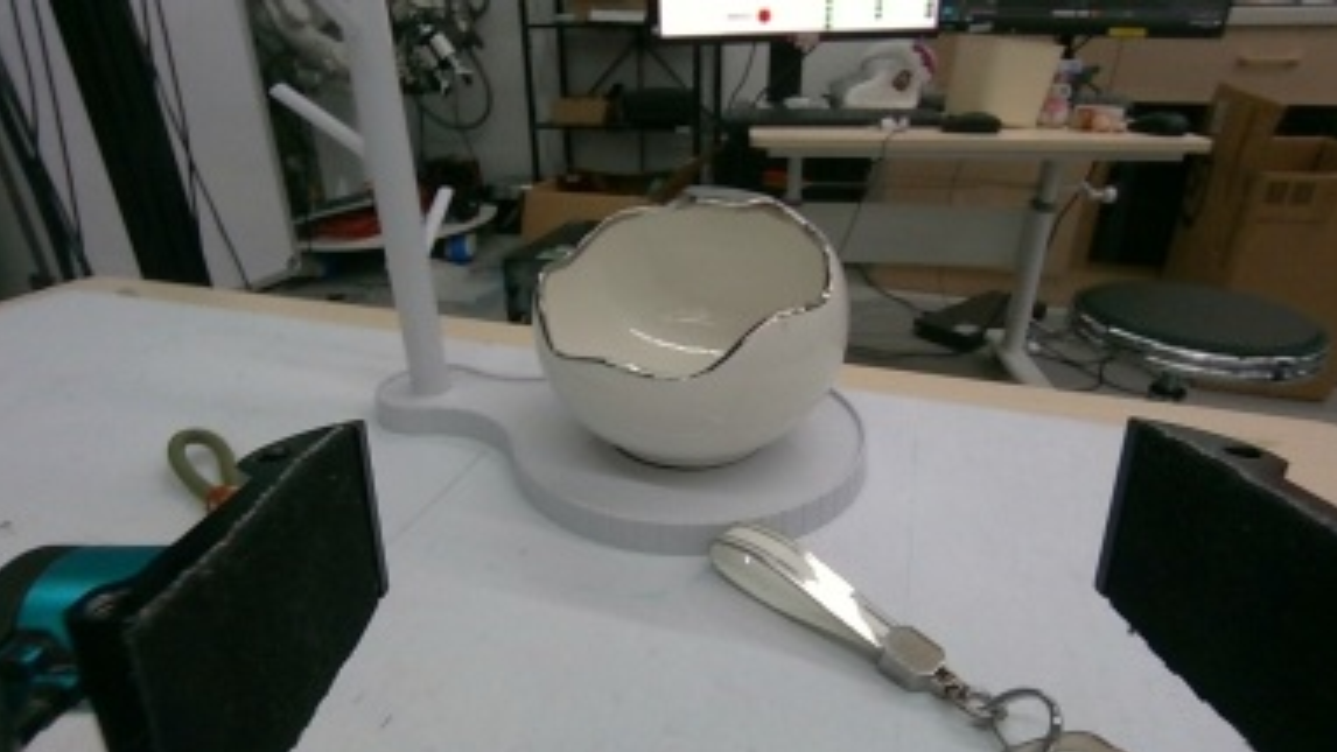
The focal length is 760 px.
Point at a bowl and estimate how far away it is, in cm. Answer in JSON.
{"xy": [691, 306], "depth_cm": 38.2}
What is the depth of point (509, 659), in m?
0.254
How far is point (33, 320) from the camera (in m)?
0.553
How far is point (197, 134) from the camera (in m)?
2.080
